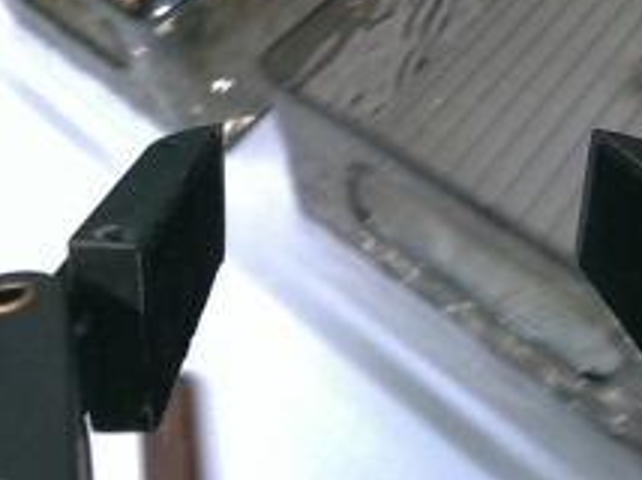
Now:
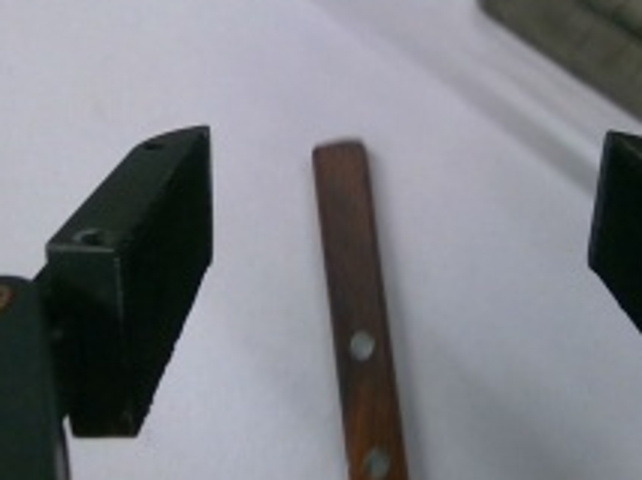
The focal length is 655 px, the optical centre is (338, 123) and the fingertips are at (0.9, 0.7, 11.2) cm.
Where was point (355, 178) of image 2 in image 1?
[173, 420]
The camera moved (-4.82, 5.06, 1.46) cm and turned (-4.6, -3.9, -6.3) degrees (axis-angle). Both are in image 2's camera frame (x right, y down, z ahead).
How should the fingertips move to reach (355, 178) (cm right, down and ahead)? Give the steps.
Match in image 1: (173, 420)
Lens distortion: small
Corrected for the turn = (173, 420) rotated by (4.6, 3.9, 6.3) degrees = (197, 338)
Shift in y = 338 − 178 = 160 px
Pixels from centre = 338 − 123 = 215 px
Depth = (focal length × move down − pixels from centre × move ahead) / shift = (655 × 5.06 − 215 × 1.46) / 160 = (3314.3 − 313.9) / 160 = 3000.4 / 160 = 18.8 cm
Right of the camera = (x − centre x) × depth / focal length = (355 − 338) × 18.8 / 655 = 0.5 cm
Down from the camera = (y − centre y) × depth / focal length = (178 − 123) × 18.8 / 655 = 1.6 cm
From the fingertips = (right, down, depth) − fingertips = (0.5, 1.6, 18.8) − (0.9, 0.7, 11.2) = (-0.4, 0.9, 7.6) cm
Between the fingers? no
